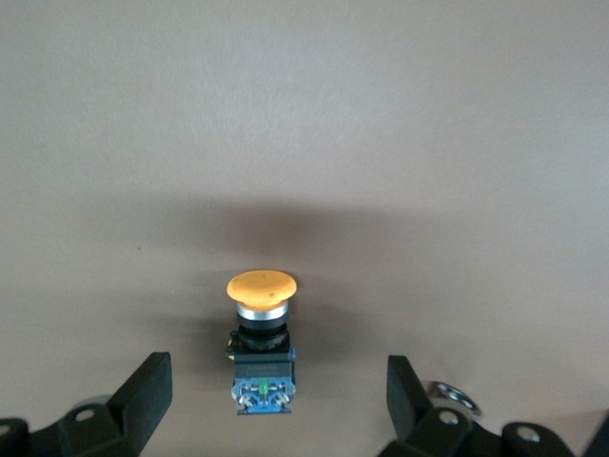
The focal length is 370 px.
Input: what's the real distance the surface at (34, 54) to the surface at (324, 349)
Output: About 236 mm, straight-line.
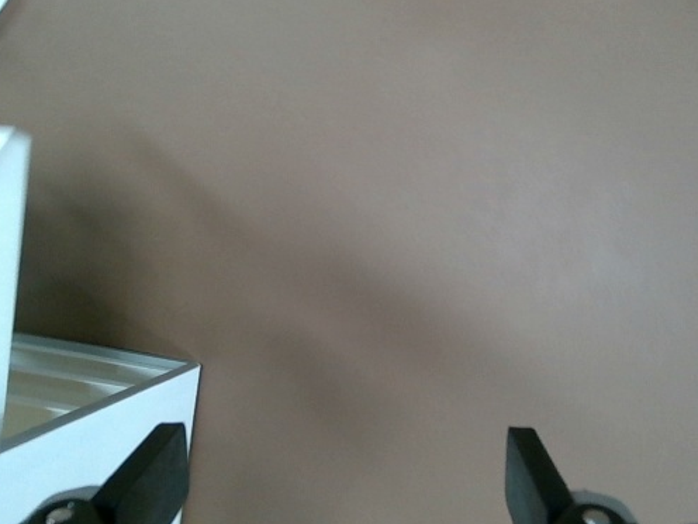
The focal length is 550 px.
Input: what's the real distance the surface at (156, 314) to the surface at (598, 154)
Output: About 436 mm, straight-line.
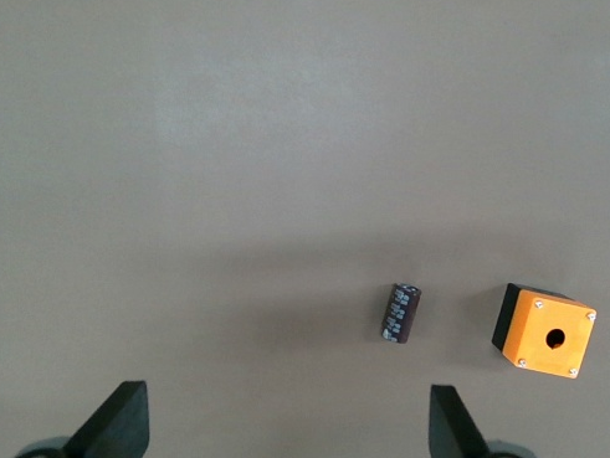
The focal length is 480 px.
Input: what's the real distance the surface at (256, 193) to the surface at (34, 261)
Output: About 256 mm, straight-line.
